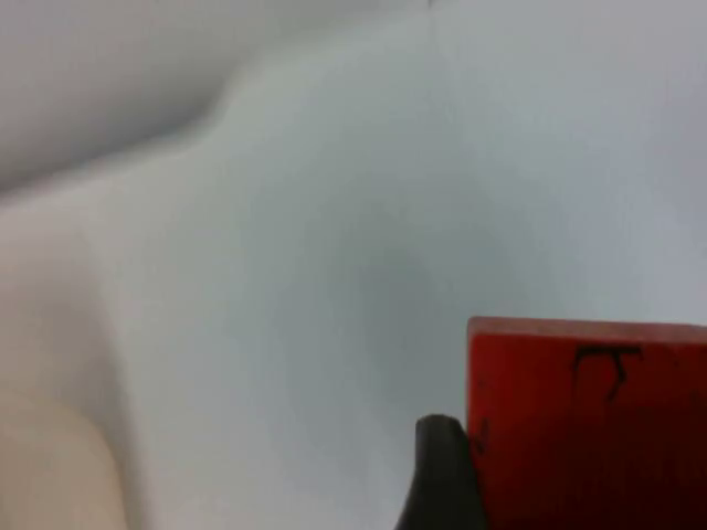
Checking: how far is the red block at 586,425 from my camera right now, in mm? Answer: 100 mm
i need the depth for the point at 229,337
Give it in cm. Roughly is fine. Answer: 35 cm
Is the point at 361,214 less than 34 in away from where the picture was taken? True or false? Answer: true
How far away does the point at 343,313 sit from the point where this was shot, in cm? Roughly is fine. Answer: 35 cm
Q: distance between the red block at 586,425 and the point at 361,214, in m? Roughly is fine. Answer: 0.27 m
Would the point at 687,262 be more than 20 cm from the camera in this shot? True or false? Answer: true
